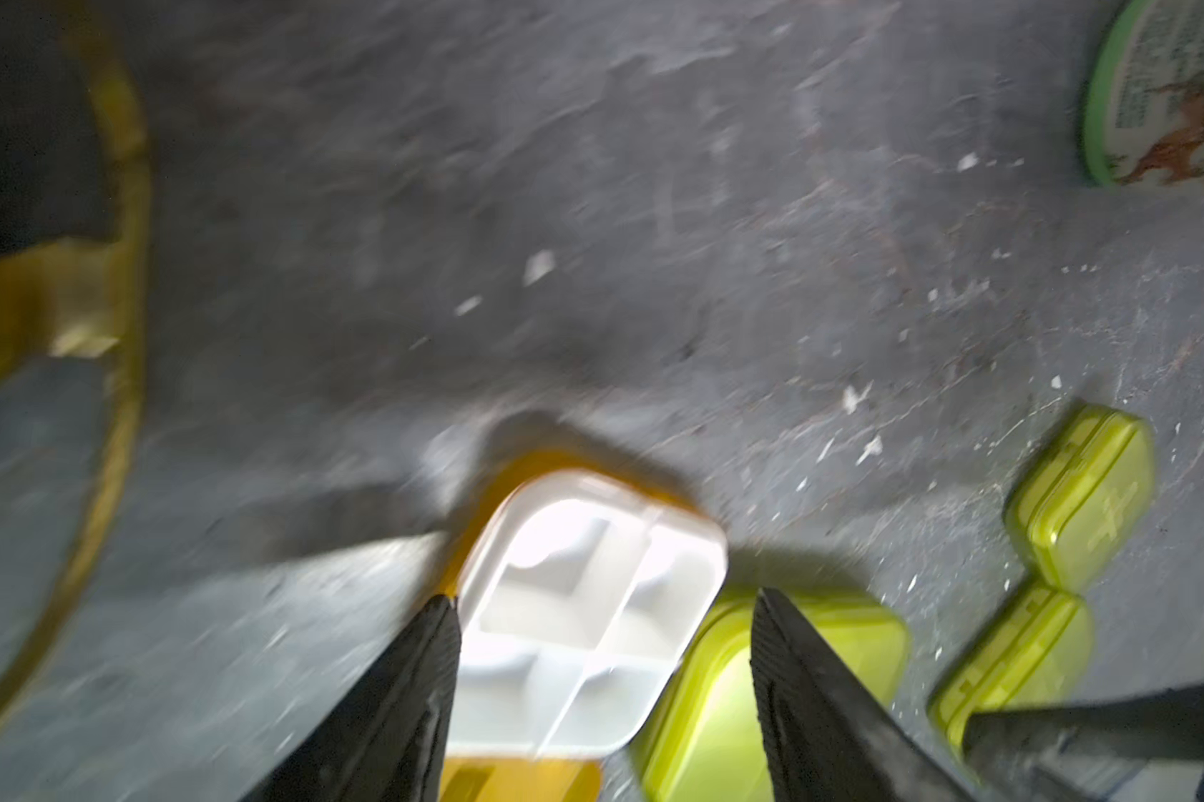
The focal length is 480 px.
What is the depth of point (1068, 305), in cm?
18.9
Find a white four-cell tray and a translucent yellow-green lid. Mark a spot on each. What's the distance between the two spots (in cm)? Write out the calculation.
White four-cell tray: pixel (594, 571), depth ≈ 11.1 cm
Translucent yellow-green lid: pixel (1080, 502), depth ≈ 19.9 cm
Offset in the image plane ≈ 20.0 cm
Depth offset = 19.9 - 11.1 = 8.8 cm
Total distance = √(offset in the image plane² + depth offset²) = √(20.0² + 8.8²) = 21.9 cm
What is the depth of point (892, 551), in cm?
18.7
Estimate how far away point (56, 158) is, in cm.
6.8
